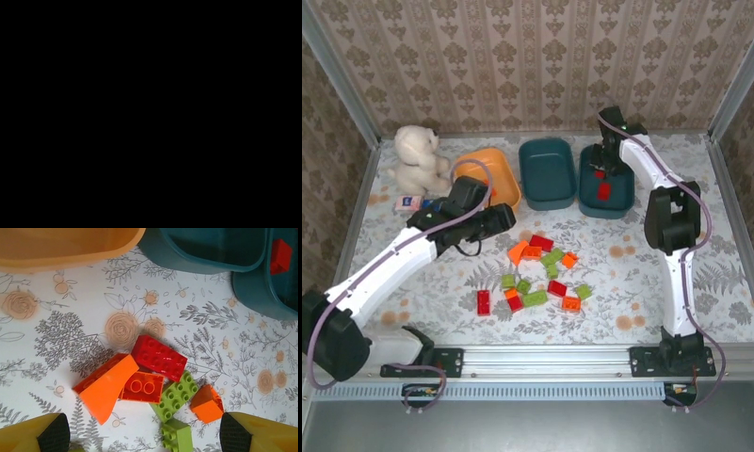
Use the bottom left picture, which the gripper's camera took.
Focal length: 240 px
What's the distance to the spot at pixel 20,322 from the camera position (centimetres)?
21.9
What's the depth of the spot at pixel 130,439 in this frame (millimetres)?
273
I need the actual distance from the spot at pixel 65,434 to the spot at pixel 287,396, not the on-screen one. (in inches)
16.8
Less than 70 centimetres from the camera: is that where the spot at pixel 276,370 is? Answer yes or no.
yes
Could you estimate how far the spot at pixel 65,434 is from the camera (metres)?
0.089
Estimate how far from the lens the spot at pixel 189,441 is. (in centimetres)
27.3
